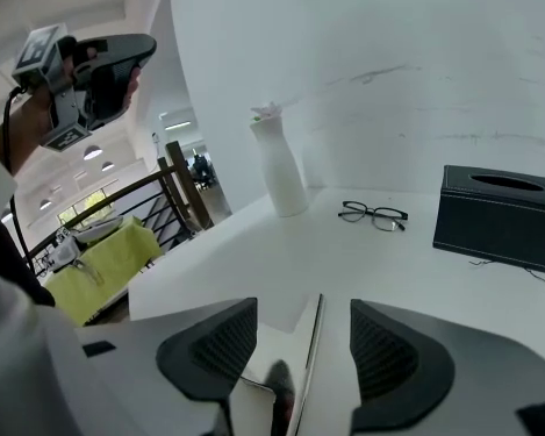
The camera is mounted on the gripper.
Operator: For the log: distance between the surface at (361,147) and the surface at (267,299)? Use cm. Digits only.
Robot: 39.9
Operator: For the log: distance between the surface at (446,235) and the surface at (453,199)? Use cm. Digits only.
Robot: 5.5
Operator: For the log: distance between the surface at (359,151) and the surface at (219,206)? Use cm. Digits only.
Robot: 374.0
